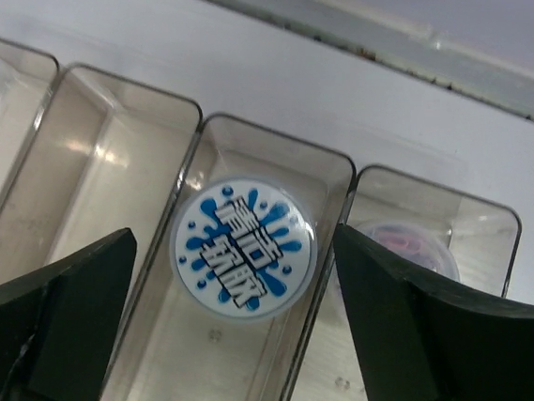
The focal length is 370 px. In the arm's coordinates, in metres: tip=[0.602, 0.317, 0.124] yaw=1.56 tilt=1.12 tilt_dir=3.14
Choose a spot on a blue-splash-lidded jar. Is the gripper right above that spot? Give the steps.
Blue-splash-lidded jar: at (243, 249)
Going straight down, the gripper lands at: (235, 237)
Gap right in the image ≈ 0.003 m
Gap up in the image ≈ -0.005 m
Image right, in the arm's axes = (cos(yaw), sin(yaw)) = (cos(1.56), sin(1.56)) = (0.011, 1.000)
Image up, in the arm's axes = (-sin(yaw), cos(yaw)) = (-1.000, 0.011)
Move = gap right * image right + gap up * image up = 0.003 * (0.011, 1.000) + (-0.005) * (-1.000, 0.011) = (0.005, 0.003) m
New position = tip + move = (0.602, 0.317) + (0.005, 0.003) = (0.607, 0.320) m
Distance to move = sqrt(0.005^2 + 0.003^2) = 0.006 m
Lined up (within 0.02 m)? 0.006 < 0.02, so yes
